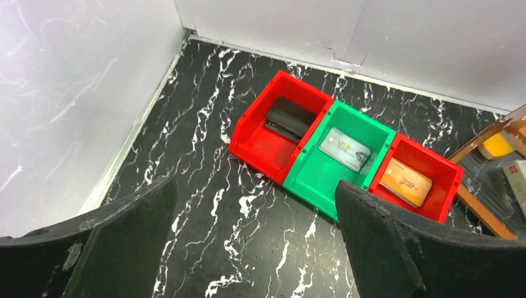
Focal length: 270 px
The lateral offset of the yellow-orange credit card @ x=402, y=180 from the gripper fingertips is 11 in right.
